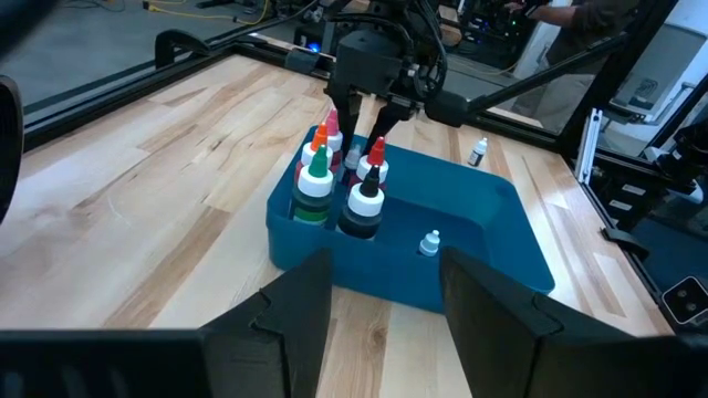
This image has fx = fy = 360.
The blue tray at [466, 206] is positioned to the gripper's right.
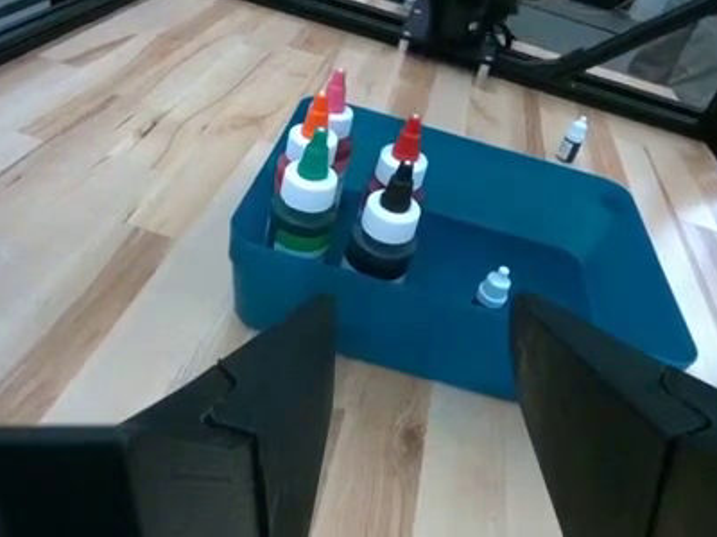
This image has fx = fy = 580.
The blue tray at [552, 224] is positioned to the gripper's right.
